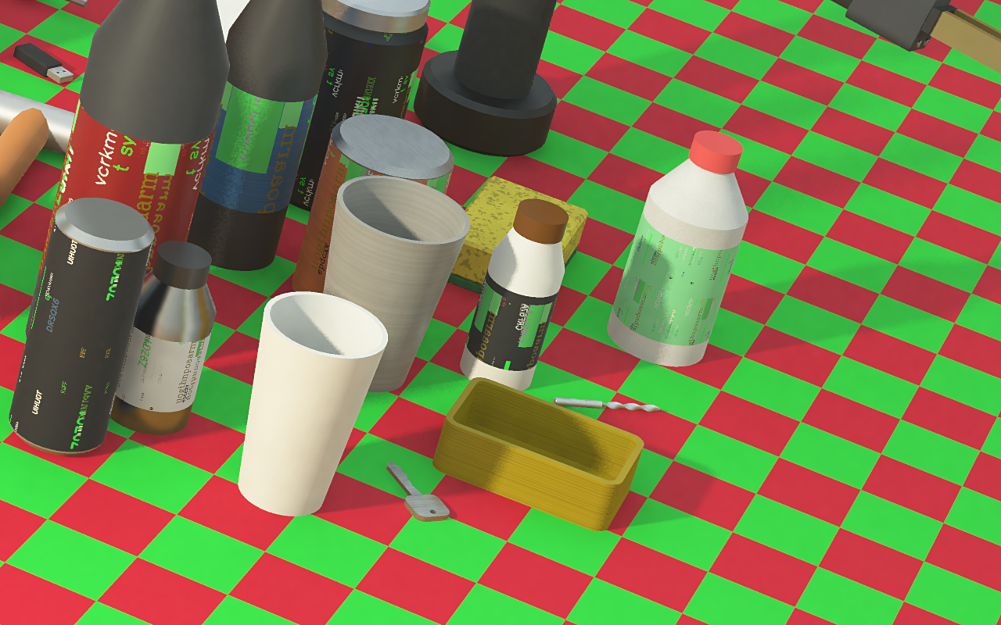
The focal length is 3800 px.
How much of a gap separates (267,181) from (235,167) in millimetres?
21

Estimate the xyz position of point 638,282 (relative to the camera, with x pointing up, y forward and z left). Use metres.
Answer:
(0.018, 2.287, -0.083)

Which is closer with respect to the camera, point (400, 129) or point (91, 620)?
point (91, 620)

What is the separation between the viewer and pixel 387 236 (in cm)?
211.9

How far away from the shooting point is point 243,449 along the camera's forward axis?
2.043 meters

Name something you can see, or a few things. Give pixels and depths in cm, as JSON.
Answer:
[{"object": "plug", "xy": [41, 62], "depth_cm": 242.3}]

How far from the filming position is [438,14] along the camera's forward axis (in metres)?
2.672

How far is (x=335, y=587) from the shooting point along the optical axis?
1.990 m

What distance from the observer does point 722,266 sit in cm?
227.7

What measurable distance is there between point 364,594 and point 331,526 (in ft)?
0.207

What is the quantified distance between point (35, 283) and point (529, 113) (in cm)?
42.8

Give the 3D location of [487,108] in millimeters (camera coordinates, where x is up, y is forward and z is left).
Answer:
(133, 2475, 8)

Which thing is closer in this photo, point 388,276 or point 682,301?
point 388,276

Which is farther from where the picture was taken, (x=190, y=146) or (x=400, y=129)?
(x=400, y=129)

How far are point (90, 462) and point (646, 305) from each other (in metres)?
0.406

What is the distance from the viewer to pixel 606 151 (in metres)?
2.546

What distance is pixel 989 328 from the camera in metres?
2.462

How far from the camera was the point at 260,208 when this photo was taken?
7.373 ft
